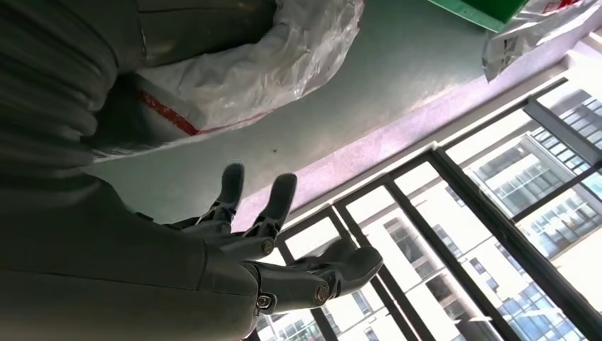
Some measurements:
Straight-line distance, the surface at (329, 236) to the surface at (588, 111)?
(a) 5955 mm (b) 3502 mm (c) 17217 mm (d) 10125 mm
(b)
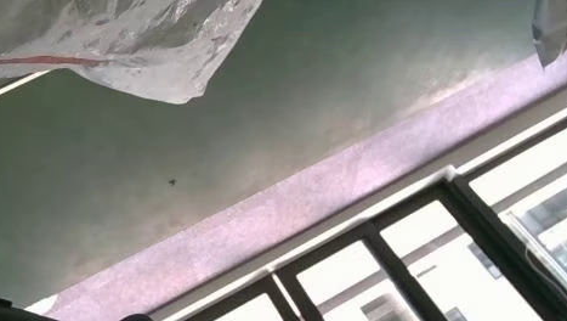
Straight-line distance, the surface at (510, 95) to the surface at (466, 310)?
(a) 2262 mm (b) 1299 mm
(b)
